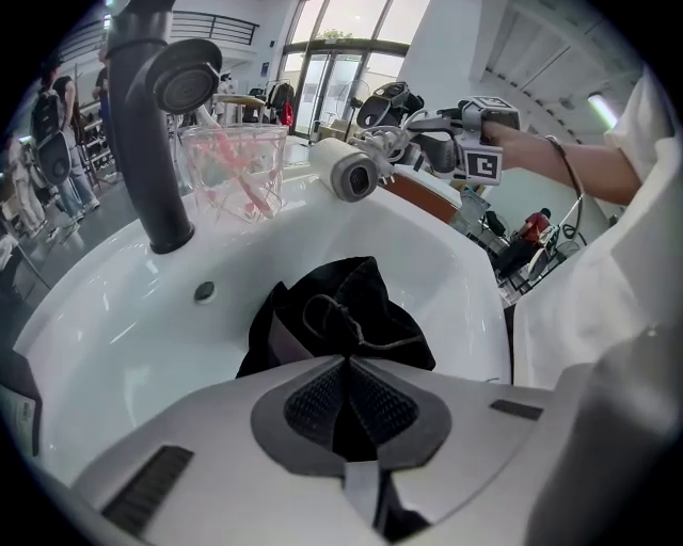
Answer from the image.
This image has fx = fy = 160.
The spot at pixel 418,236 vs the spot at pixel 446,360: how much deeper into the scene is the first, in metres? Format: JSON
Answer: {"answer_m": 0.126}
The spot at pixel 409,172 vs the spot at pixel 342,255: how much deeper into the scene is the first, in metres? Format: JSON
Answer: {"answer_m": 0.460}
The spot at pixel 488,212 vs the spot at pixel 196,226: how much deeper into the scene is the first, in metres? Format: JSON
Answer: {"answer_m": 2.029}
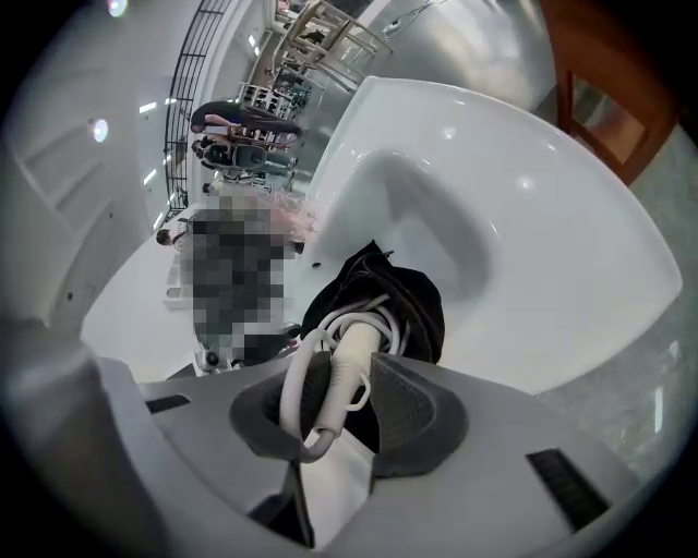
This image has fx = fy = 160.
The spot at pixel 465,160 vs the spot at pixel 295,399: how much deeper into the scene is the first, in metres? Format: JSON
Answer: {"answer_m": 0.039}
